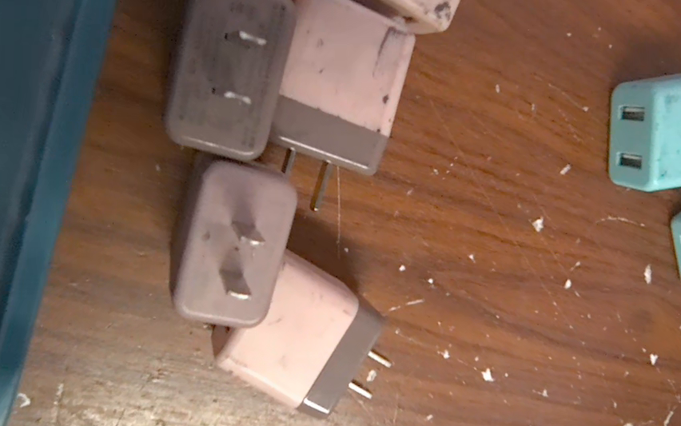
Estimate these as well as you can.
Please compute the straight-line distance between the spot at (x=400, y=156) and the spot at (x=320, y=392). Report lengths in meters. approximately 0.084m
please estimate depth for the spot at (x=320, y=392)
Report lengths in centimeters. approximately 18.5cm
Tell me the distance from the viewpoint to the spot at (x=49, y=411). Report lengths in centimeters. approximately 18.3cm
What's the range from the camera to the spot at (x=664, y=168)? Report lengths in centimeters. approximately 21.3cm
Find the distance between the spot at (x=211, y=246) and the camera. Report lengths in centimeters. approximately 14.2cm
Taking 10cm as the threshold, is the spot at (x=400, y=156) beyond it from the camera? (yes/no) yes
